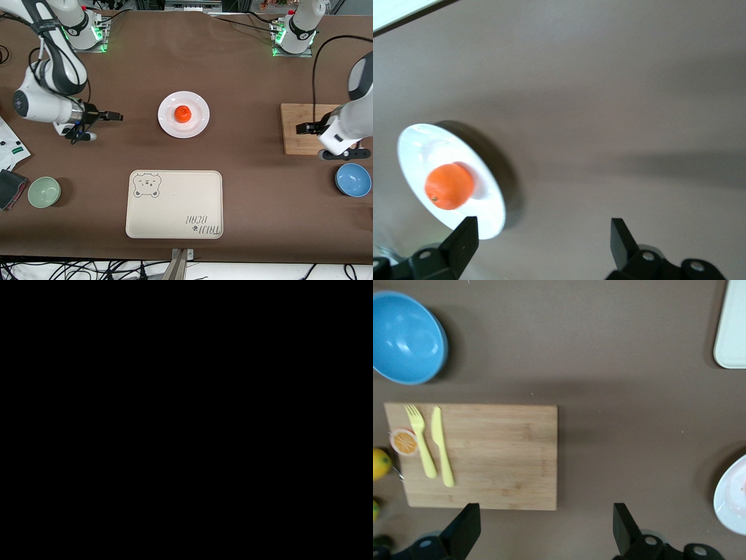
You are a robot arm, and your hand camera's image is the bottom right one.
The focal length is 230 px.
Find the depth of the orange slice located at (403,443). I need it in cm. The camera is 44.8 centimetres from the orange slice located at (403,443).
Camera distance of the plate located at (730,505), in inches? It's roughly 19.3 inches from the lens.
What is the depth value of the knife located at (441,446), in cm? I'd say 45.1 centimetres.
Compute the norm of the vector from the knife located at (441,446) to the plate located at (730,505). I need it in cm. Roughly 62.7 centimetres in a straight line.
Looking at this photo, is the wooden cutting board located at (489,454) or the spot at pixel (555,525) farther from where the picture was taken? The spot at pixel (555,525) is further away.
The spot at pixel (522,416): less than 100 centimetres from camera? yes
